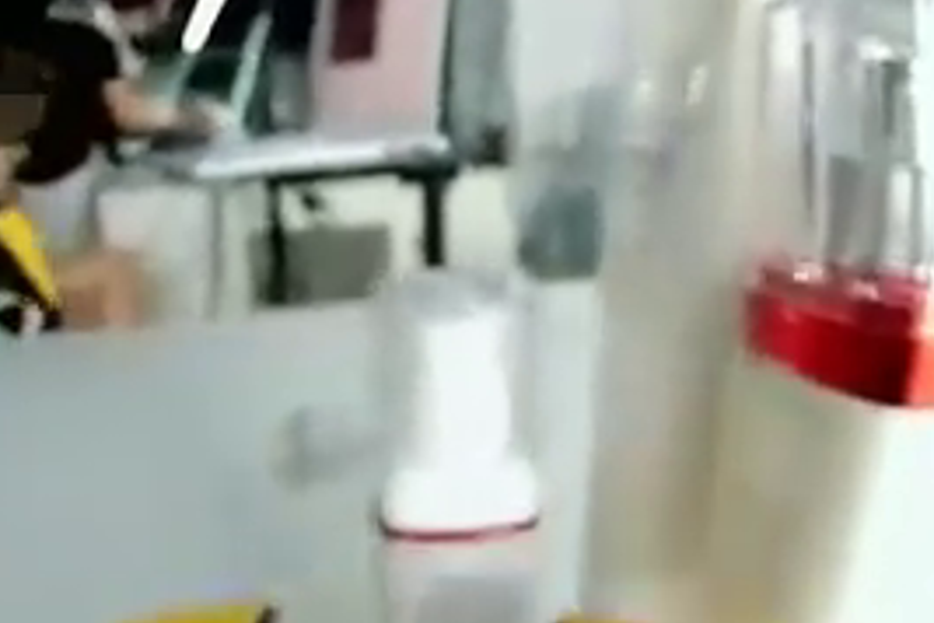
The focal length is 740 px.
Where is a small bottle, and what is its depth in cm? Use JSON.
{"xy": [456, 519], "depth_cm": 11.9}
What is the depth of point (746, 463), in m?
0.095
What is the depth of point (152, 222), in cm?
177.4
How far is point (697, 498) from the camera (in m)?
0.119
